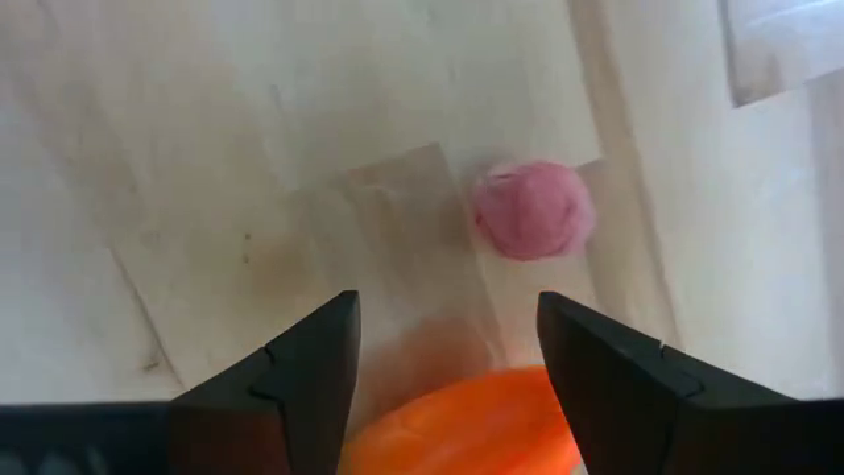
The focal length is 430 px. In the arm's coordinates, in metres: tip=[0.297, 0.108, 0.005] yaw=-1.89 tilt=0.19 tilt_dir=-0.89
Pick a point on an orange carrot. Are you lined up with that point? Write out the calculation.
Orange carrot: pixel (482, 422)
Spot straight below the gripper: (452, 293)
Gap right in the picture ~ 0.007 m
Gap up in the picture ~ -0.033 m
Picture right, in the arm's axes = (cos(yaw), sin(yaw)) = (cos(-1.89), sin(-1.89)) = (-0.314, -0.949)
Picture up, in the arm's axes = (-sin(yaw), cos(yaw)) = (0.949, -0.314)
Move = gap right * picture right + gap up * picture up = 0.007 * (-0.314, -0.949) + (-0.033) * (0.949, -0.314) = (-0.034, 0.004) m
New position = tip + move = (0.297, 0.108) + (-0.034, 0.004) = (0.263, 0.112) m
Length of the move = sqrt((-0.034)**2 + 0.004**2) = 0.034 m
Lined up (within 0.02 m)? 0.034 >= 0.02, so no
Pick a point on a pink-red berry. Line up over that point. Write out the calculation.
Pink-red berry: pixel (530, 209)
Spot straight below the gripper: (452, 293)
Gap right in the picture ~ 0.016 m
Gap up in the picture ~ 0.026 m
Picture right, in the arm's axes = (cos(yaw), sin(yaw)) = (cos(-1.89), sin(-1.89)) = (-0.314, -0.949)
Picture up, in the arm's axes = (-sin(yaw), cos(yaw)) = (0.949, -0.314)
Move = gap right * picture right + gap up * picture up = 0.016 * (-0.314, -0.949) + 0.026 * (0.949, -0.314) = (0.020, -0.023) m
New position = tip + move = (0.297, 0.108) + (0.020, -0.023) = (0.317, 0.085) m
Length of the move = sqrt(0.020**2 + (-0.023)**2) = 0.030 m
Lined up before the move (within 0.02 m)? 0.030 >= 0.02, so no
